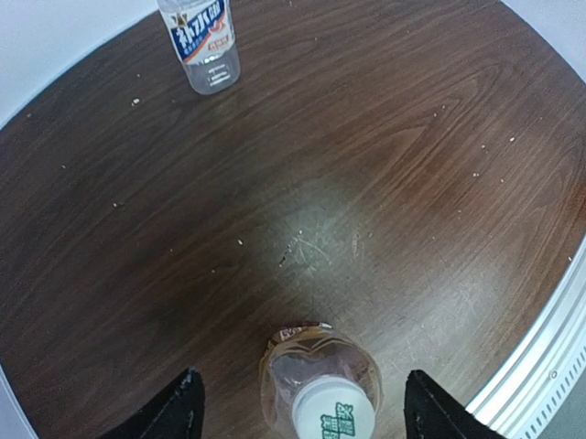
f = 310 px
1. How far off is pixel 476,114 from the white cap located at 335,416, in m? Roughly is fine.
0.41 meters
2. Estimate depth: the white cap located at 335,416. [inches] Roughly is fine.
4 inches
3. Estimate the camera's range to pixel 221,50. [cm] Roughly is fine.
28 centimeters
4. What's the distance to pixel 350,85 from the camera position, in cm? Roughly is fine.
35 centimeters
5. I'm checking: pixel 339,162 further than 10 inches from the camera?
yes
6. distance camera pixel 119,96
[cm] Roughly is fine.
34 centimeters
